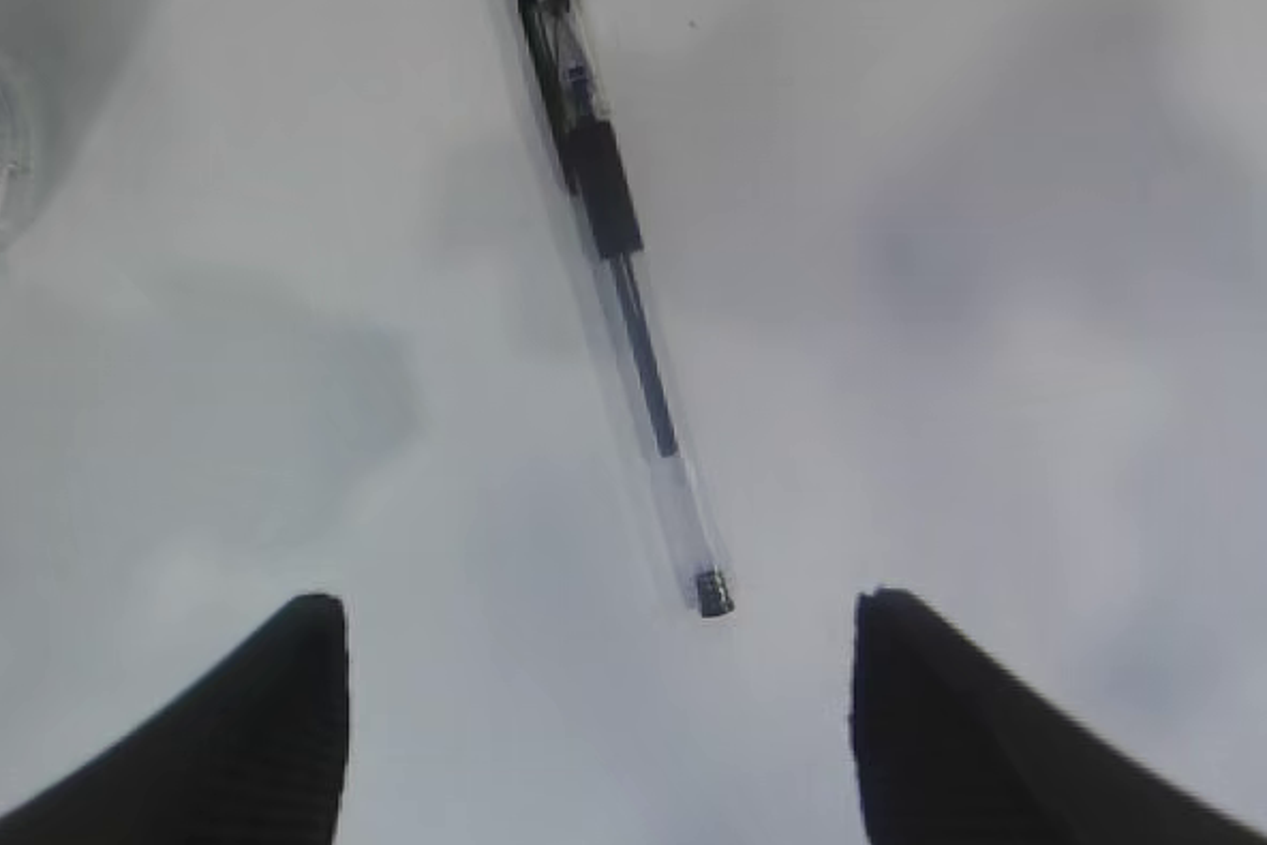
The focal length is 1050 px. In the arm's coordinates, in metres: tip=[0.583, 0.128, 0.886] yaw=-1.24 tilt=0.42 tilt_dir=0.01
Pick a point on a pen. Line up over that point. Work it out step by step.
Pen: at (551, 16)
Going straight down, the gripper lands at: (524, 542)
Error right in the image ≈ 0.004 m
Error up in the image ≈ 0.116 m
Image right, in the arm's axes = (cos(yaw), sin(yaw)) = (cos(-1.24), sin(-1.24)) = (0.325, -0.946)
Image up, in the arm's axes = (-sin(yaw), cos(yaw)) = (0.946, 0.325)
Move = error right · image right + error up · image up = 0.004 · (0.325, -0.946) + 0.116 · (0.946, 0.325) = (0.111, 0.034) m
New position = tip + move = (0.583, 0.128) + (0.111, 0.034) = (0.694, 0.162) m
Length of the move = √(0.111² + 0.034²) = 0.116 m
Lined up before the move (within 0.02 m)? 0.116 ≥ 0.02, so no
